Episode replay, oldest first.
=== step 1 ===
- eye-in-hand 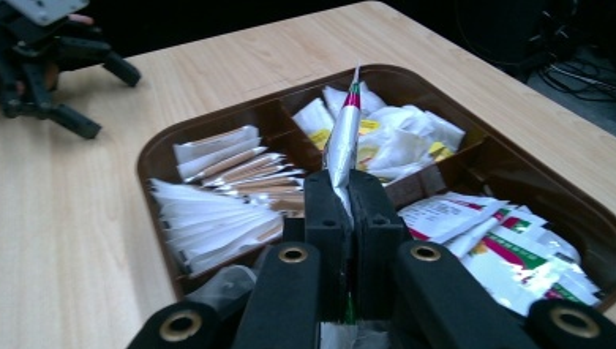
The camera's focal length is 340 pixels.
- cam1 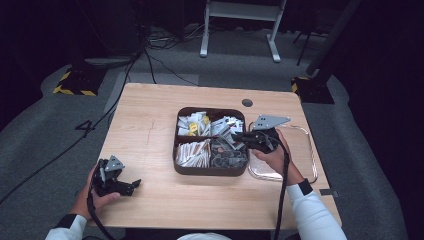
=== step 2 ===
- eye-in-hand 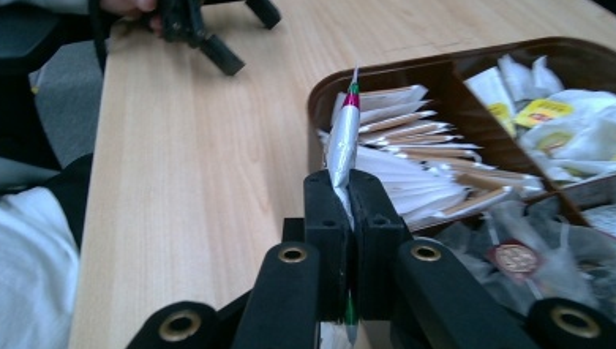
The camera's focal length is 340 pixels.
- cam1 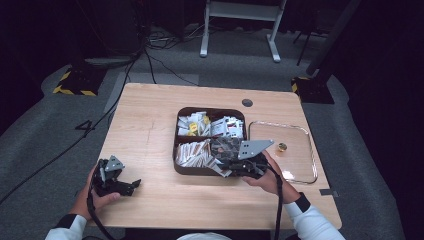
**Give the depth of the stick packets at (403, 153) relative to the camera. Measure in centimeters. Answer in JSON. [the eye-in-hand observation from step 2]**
{"value_cm": 23}

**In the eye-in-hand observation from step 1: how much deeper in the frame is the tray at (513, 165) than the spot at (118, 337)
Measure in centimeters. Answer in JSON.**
{"value_cm": 3}

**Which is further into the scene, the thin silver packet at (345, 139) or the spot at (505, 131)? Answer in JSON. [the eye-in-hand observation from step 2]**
{"value": "spot at (505, 131)"}

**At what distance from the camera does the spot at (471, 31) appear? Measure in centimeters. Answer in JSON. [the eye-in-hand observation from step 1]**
{"value_cm": 143}

